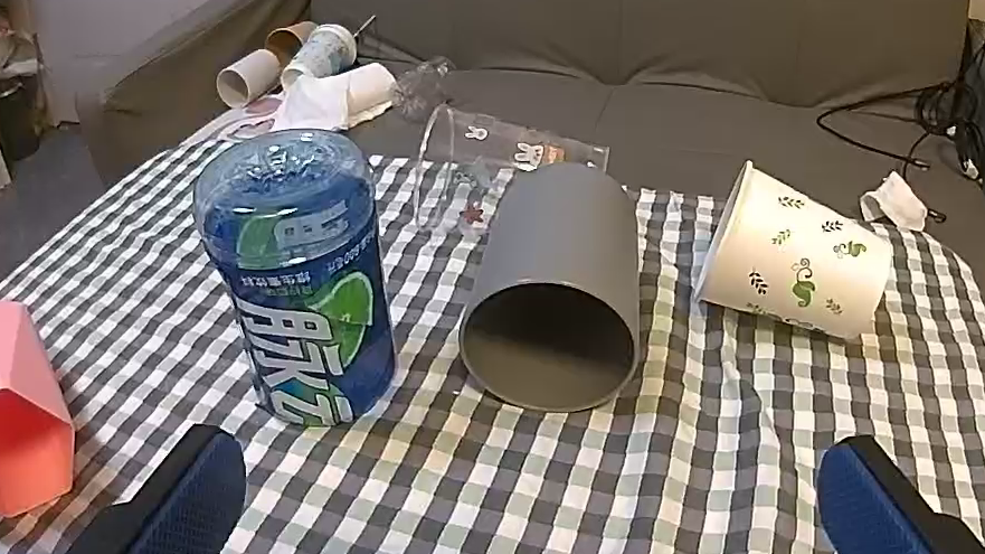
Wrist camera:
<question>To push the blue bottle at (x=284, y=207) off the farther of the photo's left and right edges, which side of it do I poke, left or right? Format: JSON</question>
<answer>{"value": "left"}</answer>
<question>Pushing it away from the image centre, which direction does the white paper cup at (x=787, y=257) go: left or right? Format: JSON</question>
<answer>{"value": "right"}</answer>
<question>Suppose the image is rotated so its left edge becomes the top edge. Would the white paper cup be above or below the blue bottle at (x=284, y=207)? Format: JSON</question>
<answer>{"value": "below"}</answer>
